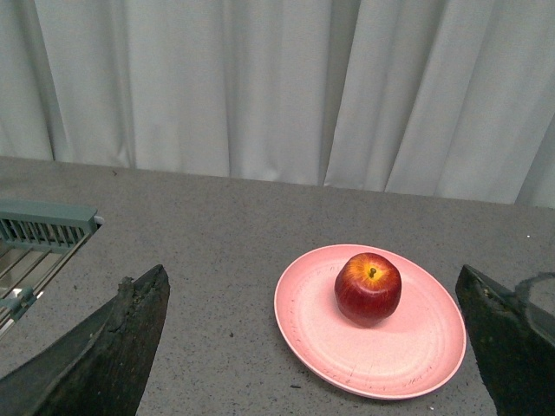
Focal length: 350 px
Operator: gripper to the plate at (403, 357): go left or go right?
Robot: right
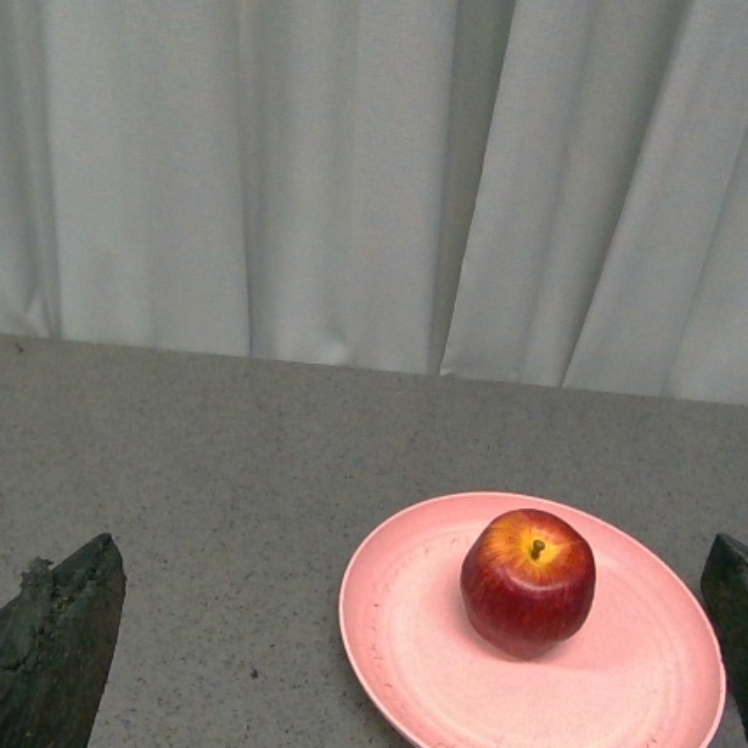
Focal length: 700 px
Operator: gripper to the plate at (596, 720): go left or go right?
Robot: right
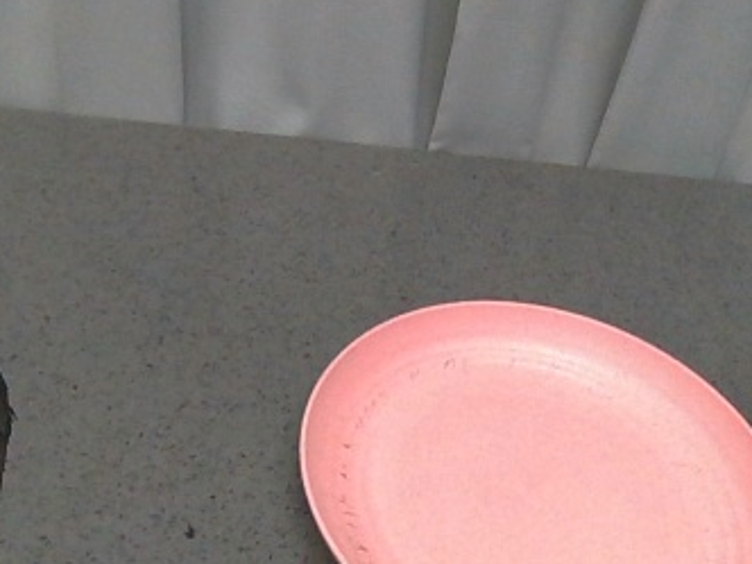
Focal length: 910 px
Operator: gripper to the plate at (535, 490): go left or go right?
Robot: right
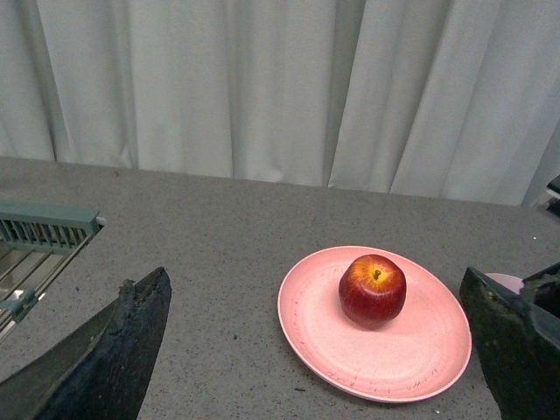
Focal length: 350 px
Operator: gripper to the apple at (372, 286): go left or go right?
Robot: right
